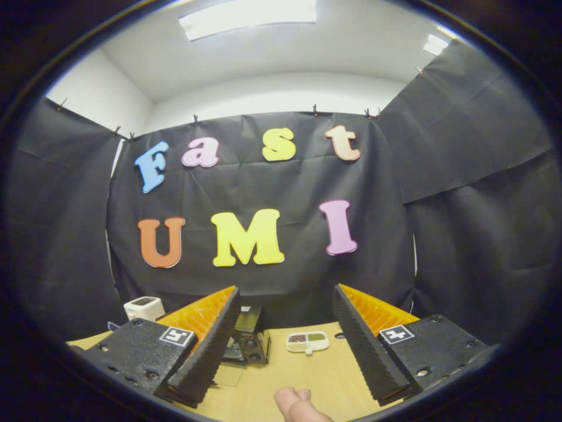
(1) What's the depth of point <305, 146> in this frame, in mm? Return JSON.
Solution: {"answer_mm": 1025}
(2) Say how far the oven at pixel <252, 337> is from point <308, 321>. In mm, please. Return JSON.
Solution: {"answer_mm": 479}
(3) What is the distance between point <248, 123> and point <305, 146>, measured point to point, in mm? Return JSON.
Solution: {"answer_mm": 408}
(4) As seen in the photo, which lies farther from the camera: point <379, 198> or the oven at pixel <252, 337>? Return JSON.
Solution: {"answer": "point <379, 198>"}
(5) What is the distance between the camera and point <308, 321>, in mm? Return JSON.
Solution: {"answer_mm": 790}
